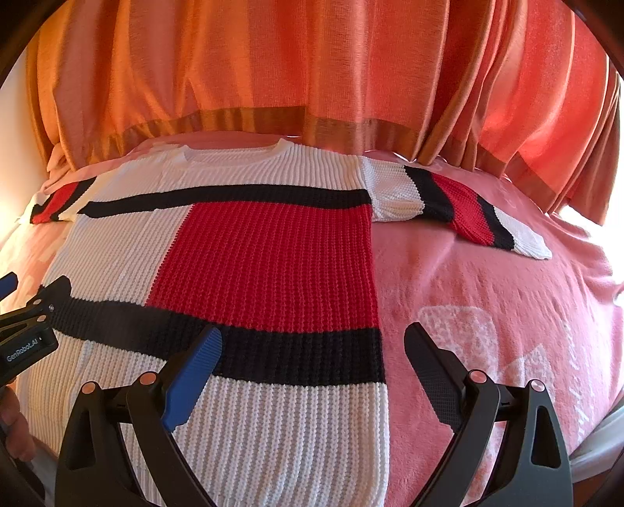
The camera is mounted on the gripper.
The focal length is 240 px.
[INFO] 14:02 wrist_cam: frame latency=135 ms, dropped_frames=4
please estimate depth for pixel 262,387
I need it in centimeters. No need to be exact. Tell me briefly.
Its depth is about 16 cm.
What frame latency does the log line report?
The log reports a frame latency of 135 ms.
How far from the camera would you say pixel 349,194 is (centimeters)? No need to be exact. Tell me briefly.
It's about 32 cm away.
Give me the depth of the pink blanket at pixel 507,312. I need it in centimeters. No need to be exact. Tell me briefly.
It's about 24 cm away.
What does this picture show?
A white, red and black knit sweater is spread out on a pink cloth in front of orange-red curtains, with dark gripper jaws in the foreground.
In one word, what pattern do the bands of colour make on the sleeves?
Stripes
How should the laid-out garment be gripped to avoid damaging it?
Gently, without snagging the yarn.
